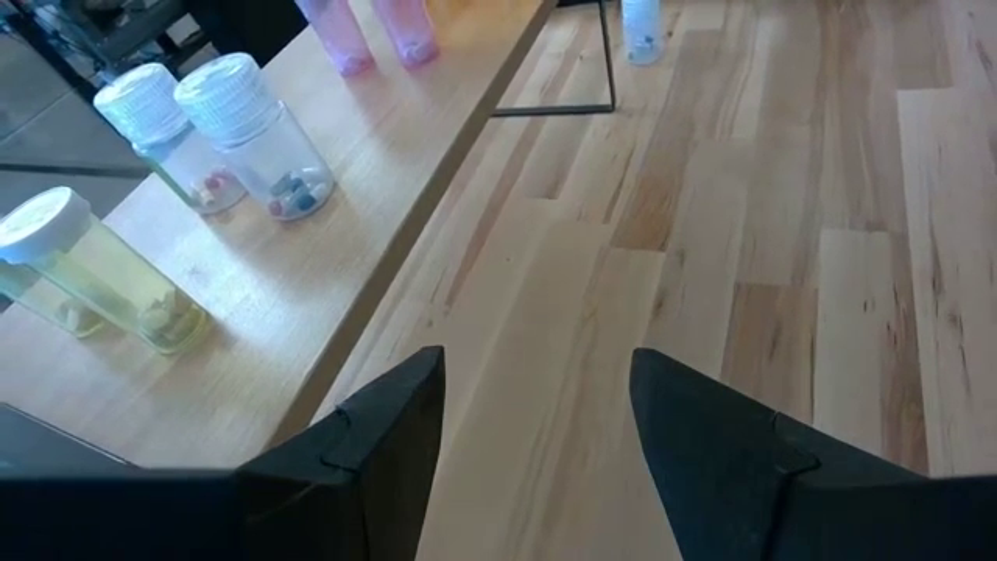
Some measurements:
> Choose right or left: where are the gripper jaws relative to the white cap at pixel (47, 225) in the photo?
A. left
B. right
B
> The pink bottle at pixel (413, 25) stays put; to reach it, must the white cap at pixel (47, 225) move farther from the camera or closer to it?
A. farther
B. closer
A
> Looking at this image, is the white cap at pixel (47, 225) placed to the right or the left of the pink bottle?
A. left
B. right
A
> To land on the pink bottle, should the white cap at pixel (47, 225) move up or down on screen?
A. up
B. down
A
